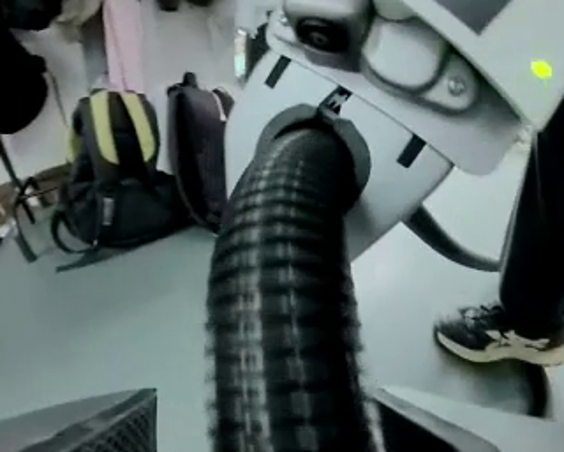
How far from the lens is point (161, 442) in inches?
11.43

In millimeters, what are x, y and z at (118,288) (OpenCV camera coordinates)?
(-395, 145, 564)

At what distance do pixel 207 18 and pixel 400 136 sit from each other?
124.3 centimetres

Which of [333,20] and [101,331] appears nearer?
[333,20]

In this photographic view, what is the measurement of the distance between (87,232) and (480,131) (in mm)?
767

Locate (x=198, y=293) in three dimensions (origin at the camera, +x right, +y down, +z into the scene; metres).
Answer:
(-0.190, 0.153, 0.571)

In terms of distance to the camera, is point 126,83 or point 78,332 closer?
point 78,332

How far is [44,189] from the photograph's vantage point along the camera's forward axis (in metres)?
0.90

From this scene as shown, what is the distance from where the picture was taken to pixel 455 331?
0.47 m

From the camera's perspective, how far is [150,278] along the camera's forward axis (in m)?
0.60

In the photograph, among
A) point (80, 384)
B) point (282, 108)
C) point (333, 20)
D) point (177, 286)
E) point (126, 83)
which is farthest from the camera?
point (126, 83)

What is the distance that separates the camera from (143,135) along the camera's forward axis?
0.65 metres

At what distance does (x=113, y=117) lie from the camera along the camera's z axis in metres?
0.59

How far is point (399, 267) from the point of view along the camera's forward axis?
0.70 m

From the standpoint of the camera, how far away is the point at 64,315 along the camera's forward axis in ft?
1.55

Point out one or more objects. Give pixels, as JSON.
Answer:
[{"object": "hose", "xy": [281, 343]}]

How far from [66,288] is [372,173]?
747mm

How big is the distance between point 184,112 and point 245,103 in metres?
0.56
